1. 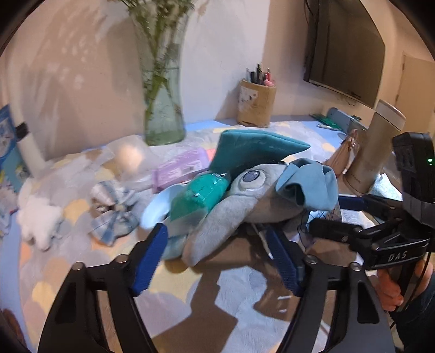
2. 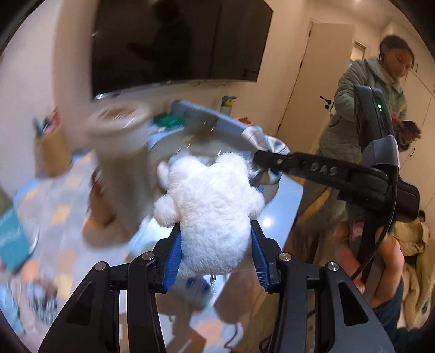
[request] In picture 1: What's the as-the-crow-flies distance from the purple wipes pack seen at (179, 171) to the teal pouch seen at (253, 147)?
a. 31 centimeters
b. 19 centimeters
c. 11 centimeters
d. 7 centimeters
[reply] c
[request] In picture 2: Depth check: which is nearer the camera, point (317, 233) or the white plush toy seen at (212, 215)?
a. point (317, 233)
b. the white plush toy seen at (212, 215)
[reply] b
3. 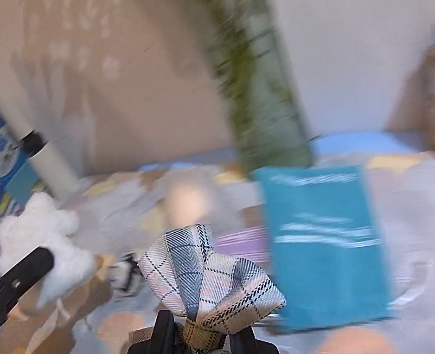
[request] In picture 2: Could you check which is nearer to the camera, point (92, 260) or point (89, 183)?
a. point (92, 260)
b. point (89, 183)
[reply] a
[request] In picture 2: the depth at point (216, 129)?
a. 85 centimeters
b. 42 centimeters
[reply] b
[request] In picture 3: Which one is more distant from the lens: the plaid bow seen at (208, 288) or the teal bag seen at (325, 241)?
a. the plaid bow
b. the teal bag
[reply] b
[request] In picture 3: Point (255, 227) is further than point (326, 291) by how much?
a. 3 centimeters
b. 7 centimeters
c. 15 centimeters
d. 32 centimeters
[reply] b
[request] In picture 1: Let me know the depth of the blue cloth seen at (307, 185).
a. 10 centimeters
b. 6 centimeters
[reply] a
